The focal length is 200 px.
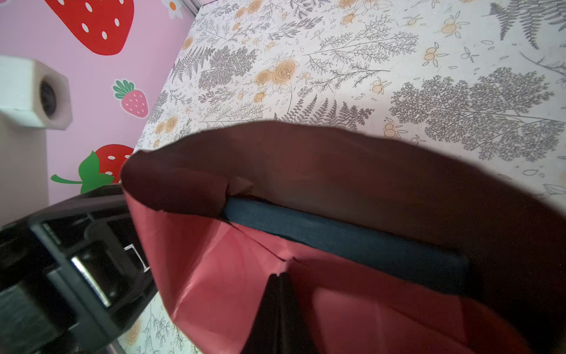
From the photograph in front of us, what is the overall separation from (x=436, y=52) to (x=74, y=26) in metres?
0.666

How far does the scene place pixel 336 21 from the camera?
0.312 m

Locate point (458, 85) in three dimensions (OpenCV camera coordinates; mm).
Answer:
(185, -84, 205)

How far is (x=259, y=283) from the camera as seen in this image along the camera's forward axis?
0.347ft

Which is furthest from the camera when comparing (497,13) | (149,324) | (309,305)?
(149,324)

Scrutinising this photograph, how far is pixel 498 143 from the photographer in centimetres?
17.6

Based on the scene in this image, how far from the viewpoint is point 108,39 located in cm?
46.8

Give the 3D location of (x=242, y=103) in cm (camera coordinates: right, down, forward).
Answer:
(-6.6, -11.4, 35.5)

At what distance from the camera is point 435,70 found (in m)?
0.220

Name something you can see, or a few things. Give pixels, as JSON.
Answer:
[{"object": "gift box", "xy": [336, 242]}]

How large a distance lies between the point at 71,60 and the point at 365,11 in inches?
23.27

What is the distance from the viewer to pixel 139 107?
0.544m

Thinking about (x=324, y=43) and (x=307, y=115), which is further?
(x=324, y=43)

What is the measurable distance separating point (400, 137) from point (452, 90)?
0.068m

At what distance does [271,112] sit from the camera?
1.036 ft

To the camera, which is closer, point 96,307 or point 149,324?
point 96,307

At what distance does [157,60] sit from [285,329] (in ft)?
2.282

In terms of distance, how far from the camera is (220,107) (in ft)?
1.256
